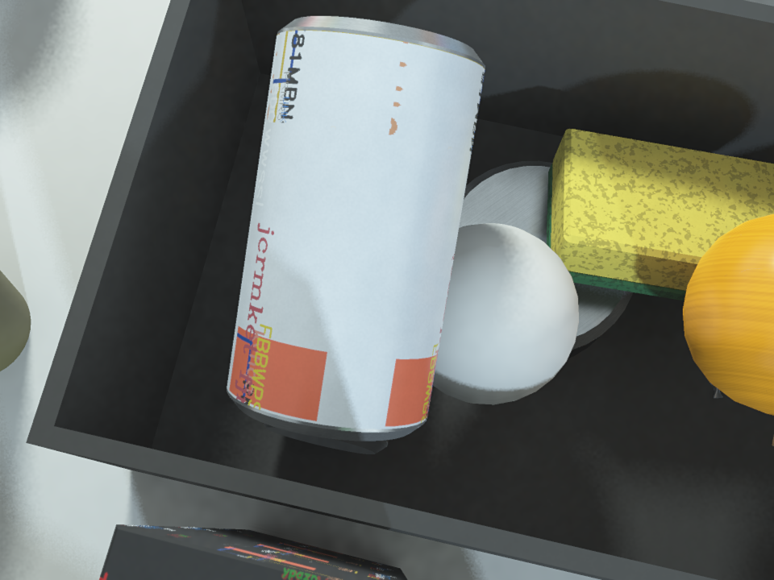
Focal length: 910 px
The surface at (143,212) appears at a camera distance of 314 mm.
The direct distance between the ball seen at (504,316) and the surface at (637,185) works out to 89 mm.
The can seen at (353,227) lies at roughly 260 mm from the camera.
